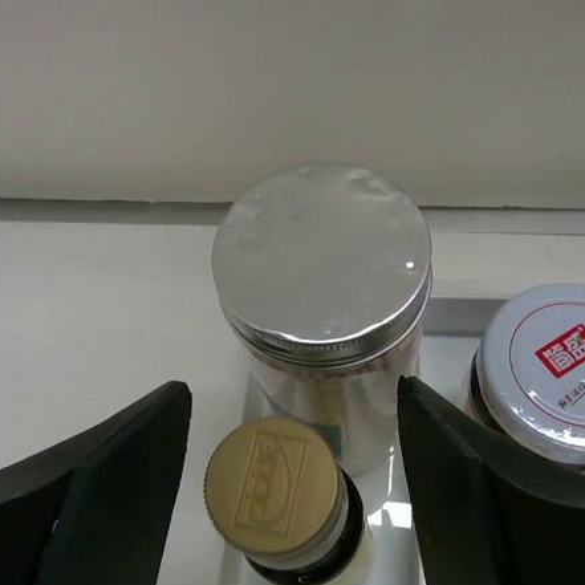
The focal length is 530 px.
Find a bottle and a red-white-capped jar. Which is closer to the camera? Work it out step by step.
Bottle: pixel (323, 271), depth ≈ 13.0 cm
Red-white-capped jar: pixel (572, 374), depth ≈ 16.7 cm
Comparison: 13.0 < 16.7
Answer: bottle
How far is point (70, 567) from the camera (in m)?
0.08
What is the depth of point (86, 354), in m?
0.30
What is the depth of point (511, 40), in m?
0.24
